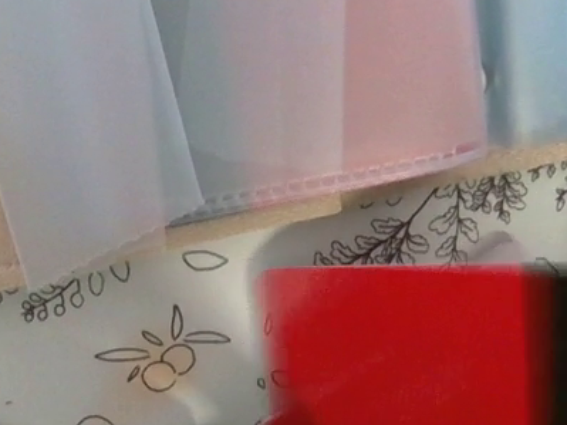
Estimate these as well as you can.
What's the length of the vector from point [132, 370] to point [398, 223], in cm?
4.7

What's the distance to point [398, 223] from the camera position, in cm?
10.0

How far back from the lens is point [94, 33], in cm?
6.6

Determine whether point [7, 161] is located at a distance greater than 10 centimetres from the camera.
Nope

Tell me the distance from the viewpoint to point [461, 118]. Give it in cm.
8.3

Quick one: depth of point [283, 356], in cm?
9.6

